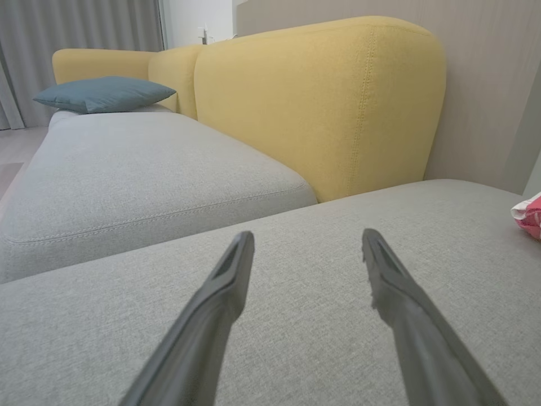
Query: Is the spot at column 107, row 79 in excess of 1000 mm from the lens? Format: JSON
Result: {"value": true}
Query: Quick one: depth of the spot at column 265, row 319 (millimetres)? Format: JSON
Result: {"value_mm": 198}
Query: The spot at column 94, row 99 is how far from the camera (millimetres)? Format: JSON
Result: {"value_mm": 1314}
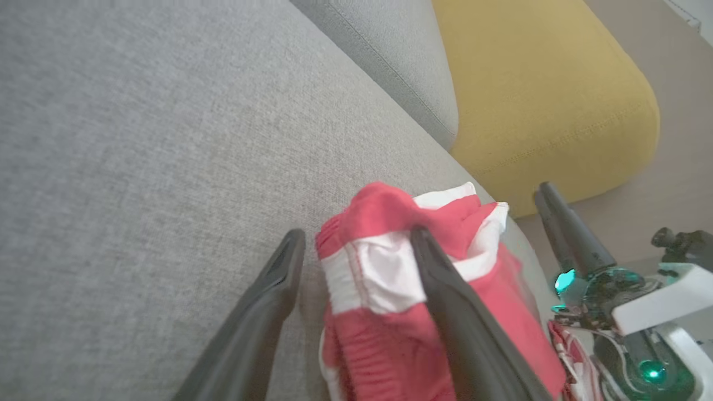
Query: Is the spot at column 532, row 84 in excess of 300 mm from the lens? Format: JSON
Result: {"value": true}
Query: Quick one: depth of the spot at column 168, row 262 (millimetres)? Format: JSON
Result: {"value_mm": 83}
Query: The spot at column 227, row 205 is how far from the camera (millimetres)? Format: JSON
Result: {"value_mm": 103}
